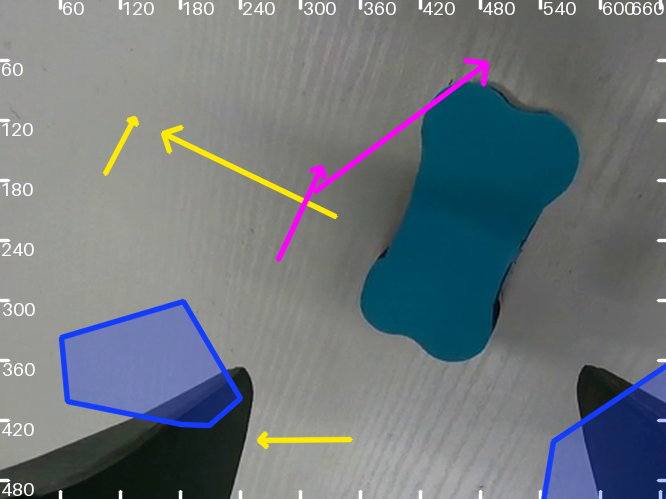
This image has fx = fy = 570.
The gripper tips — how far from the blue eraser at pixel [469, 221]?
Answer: about 4.5 centimetres
